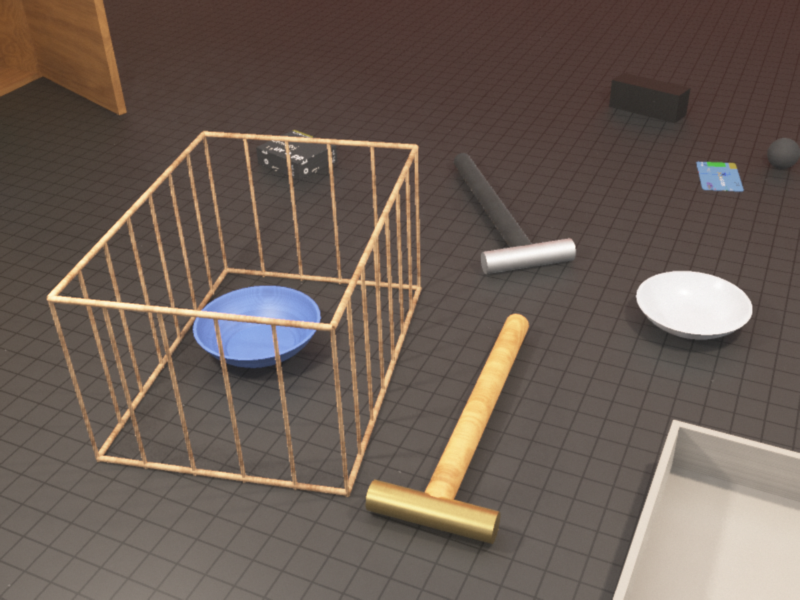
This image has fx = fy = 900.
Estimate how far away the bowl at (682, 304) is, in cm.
91.6
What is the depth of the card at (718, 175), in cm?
121.5
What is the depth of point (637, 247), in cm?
111.7
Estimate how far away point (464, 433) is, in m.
0.815
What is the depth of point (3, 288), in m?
1.084
